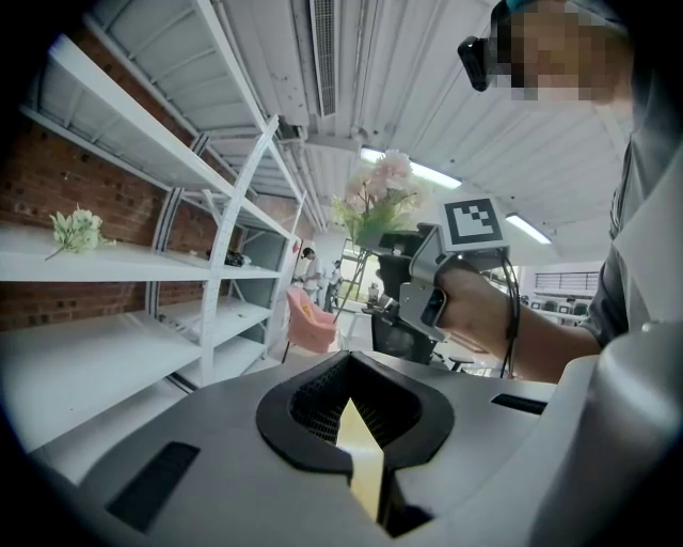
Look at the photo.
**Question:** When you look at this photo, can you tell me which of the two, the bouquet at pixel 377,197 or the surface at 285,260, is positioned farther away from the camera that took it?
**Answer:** The surface at 285,260

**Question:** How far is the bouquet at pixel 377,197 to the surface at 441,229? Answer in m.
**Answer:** 0.112m

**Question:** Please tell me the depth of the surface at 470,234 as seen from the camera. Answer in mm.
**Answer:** 134mm

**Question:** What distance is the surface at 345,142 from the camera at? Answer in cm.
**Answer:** 173.0cm

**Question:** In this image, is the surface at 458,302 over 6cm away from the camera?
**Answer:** Yes

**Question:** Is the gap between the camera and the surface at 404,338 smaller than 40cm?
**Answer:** No

